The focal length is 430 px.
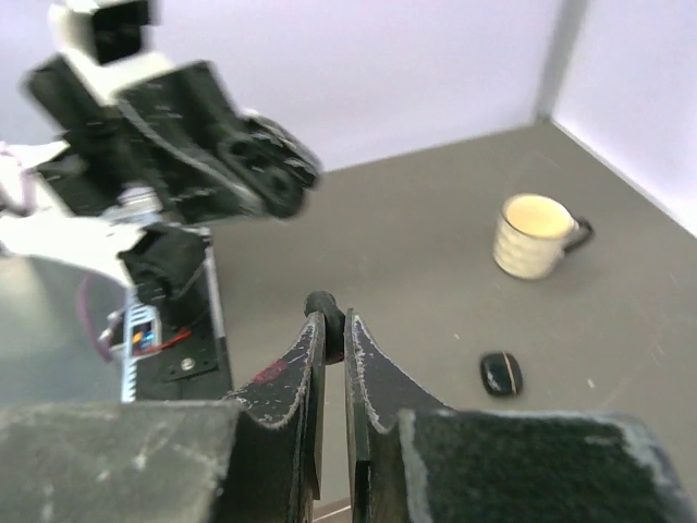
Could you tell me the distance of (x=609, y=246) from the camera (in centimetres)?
63.7

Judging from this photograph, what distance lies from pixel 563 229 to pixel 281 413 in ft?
1.858

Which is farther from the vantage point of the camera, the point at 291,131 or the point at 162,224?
the point at 291,131

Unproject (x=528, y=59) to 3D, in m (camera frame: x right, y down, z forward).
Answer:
(0.353, -0.402, 0.827)

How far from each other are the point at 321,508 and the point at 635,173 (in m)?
0.865

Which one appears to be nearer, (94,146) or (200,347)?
(94,146)

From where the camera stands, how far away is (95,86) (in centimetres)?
28.1

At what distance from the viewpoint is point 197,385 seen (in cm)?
51.5

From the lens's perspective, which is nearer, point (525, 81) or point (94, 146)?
point (94, 146)

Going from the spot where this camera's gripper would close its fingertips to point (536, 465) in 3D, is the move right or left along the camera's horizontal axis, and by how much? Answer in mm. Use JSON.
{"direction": "right", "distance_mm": 18}

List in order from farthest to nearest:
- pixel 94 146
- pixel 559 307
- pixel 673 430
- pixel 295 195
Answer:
pixel 559 307
pixel 673 430
pixel 94 146
pixel 295 195

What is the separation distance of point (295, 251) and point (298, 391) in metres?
0.589

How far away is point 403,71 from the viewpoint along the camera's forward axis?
767 mm

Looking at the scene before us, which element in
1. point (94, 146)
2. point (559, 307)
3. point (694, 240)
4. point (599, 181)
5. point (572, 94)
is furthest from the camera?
point (572, 94)

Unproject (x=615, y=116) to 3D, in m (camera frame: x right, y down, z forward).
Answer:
(0.478, -0.266, 0.755)

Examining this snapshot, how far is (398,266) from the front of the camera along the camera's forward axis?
633 millimetres

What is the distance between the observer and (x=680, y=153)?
66.2cm

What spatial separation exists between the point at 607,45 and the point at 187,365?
85.2cm

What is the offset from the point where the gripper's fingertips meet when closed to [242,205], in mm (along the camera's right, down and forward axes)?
(-64, -58, 125)

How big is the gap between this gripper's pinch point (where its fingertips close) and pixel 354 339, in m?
0.032

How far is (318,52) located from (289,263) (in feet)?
1.153

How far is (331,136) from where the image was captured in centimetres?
81.6

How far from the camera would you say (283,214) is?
26.5cm

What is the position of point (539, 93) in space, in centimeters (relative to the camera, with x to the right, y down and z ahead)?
(40.2, -36.1, 89.0)

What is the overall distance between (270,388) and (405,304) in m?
0.511

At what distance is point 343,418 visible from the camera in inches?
2.60

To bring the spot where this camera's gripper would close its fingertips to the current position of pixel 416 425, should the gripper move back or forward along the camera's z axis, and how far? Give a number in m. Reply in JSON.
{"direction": "back", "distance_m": 0.115}
